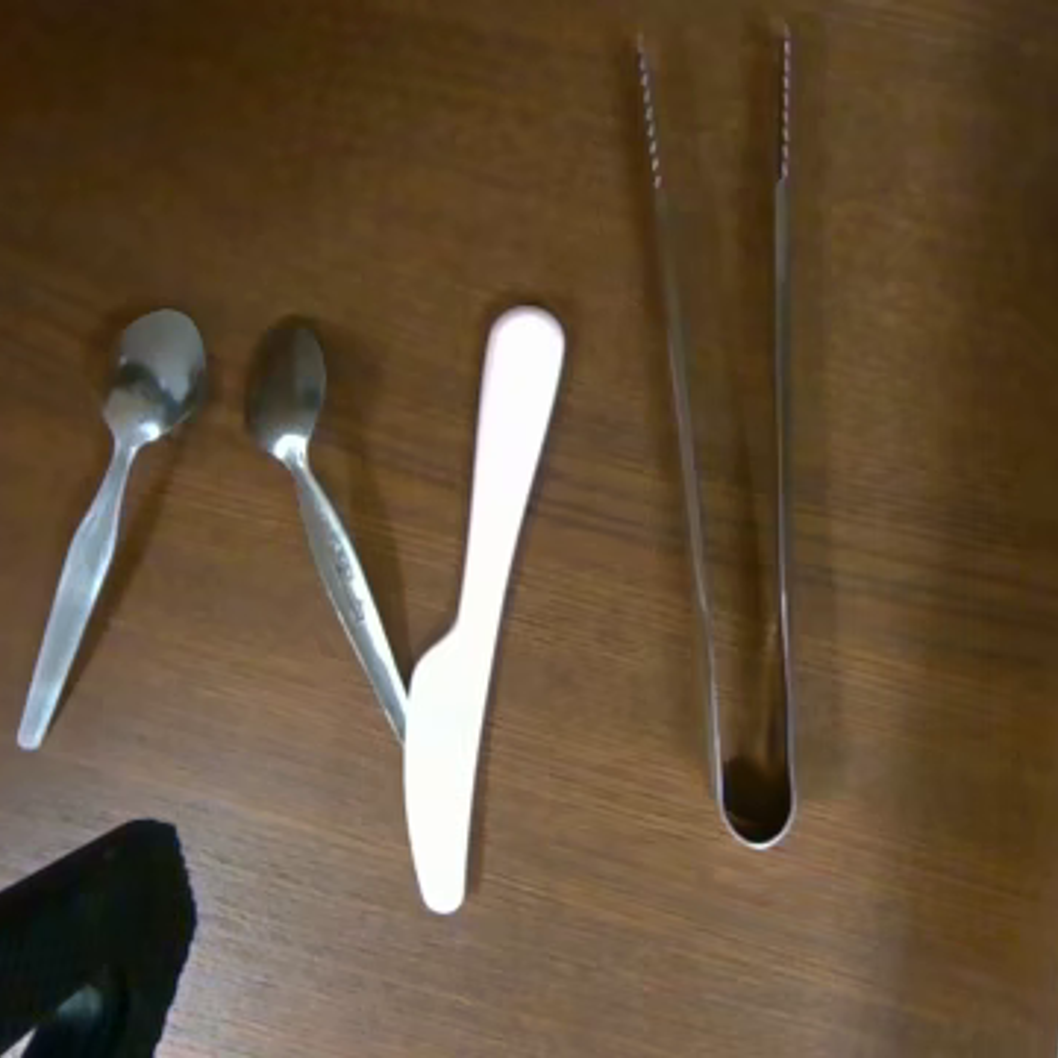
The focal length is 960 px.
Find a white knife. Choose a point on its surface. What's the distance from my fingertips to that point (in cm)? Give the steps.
Where the fingertips would meet: pixel (636, 869), depth ≈ 9.5 cm
White knife: pixel (451, 677), depth ≈ 27.7 cm
Forward = object depth − fingertip depth = 27.7 − 9.5 = 18.2 cm
Right of the fingertips ≈ -5.6 cm
Down from the fingertips ≈ 0.8 cm
Straight-line distance = √(forward² + right² + down²) = √(18.2² + (-5.6)² + 0.8²) = 19.1 cm
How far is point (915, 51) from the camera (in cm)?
27.5
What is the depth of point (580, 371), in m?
0.28
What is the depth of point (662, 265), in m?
0.28
